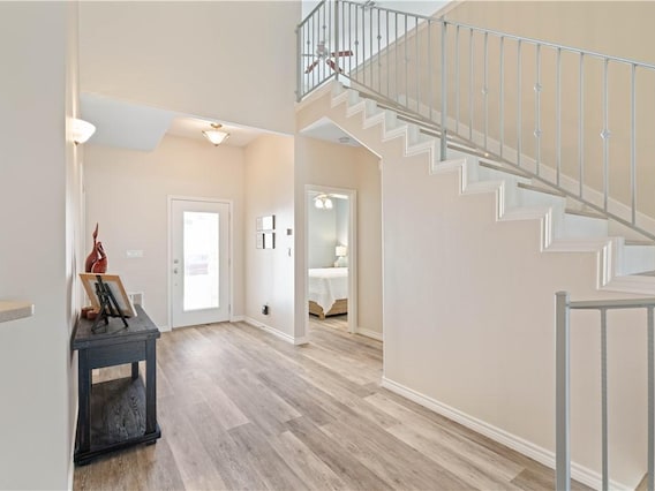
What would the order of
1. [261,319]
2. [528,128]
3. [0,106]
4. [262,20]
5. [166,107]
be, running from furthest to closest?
[261,319]
[262,20]
[166,107]
[528,128]
[0,106]

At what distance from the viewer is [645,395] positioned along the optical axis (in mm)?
1683

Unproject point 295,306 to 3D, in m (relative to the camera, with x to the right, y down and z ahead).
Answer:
(-0.42, 0.81, 4.55)

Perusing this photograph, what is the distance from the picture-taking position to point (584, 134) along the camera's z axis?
8.67ft

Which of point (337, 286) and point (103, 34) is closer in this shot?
point (103, 34)

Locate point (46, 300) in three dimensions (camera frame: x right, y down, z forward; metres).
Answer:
(-1.30, 0.26, 1.60)

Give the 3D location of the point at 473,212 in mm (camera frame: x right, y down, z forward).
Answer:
(1033, -231, 2408)

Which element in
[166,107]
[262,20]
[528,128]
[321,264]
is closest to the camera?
[528,128]

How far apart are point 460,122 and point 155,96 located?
320cm

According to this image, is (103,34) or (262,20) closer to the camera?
(103,34)

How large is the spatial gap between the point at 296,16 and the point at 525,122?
3.28 metres

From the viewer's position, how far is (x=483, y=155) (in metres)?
2.76

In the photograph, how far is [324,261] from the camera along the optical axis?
9.22m

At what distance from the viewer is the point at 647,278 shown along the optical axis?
168cm

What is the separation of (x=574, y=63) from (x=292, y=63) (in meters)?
3.16

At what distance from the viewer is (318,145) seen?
478 centimetres

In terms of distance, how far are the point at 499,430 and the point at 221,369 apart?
2655 millimetres

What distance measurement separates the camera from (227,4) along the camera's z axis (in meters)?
3.96

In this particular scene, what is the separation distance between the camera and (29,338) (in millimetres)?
1557

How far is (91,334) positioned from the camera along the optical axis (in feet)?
7.00

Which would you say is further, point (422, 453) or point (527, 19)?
point (527, 19)

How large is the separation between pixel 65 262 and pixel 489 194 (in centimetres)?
249

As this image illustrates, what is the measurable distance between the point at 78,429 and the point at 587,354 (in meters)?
3.02
